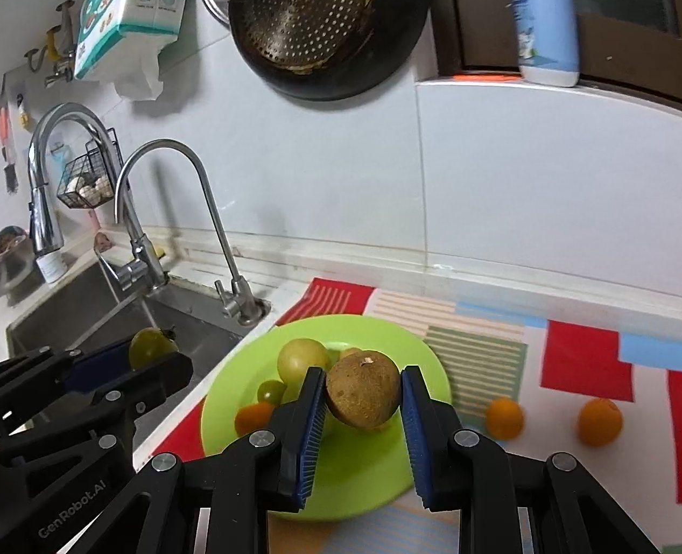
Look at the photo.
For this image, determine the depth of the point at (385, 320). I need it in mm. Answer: 340 mm
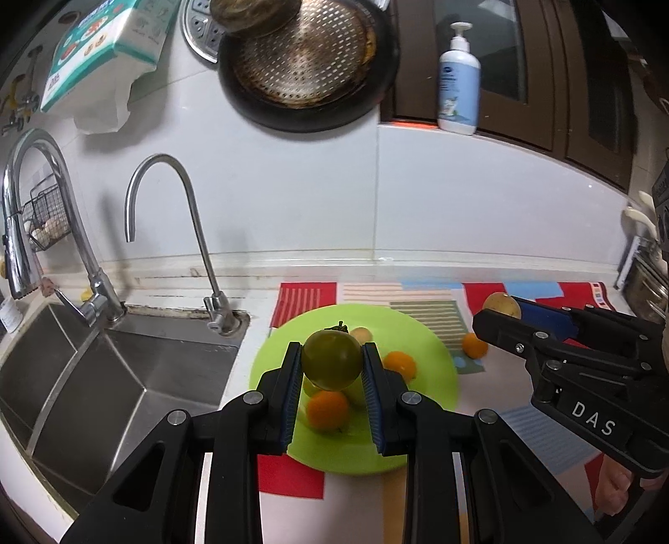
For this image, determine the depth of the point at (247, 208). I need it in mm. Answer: 357 mm
